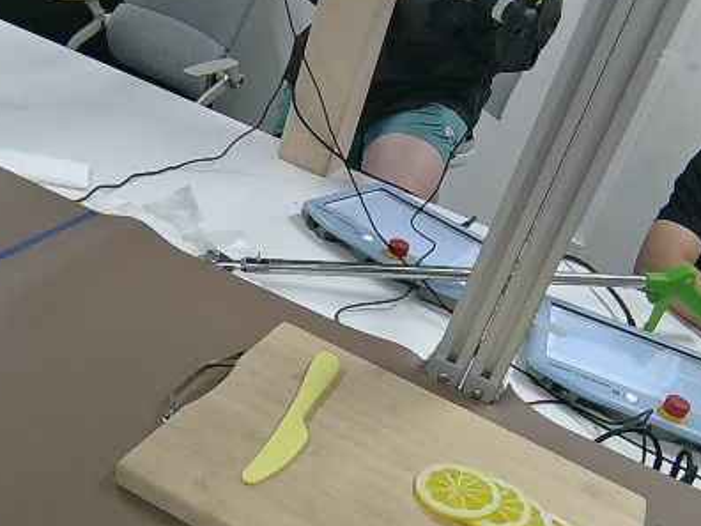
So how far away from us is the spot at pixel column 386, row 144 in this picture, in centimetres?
160.6 cm

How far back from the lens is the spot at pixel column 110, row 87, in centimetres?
147.0 cm

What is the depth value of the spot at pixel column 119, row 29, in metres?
2.495 m

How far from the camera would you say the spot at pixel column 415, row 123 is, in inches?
64.1 in

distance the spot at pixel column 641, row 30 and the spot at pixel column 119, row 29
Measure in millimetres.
2182 mm

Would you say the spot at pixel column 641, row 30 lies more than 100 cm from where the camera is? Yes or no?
no

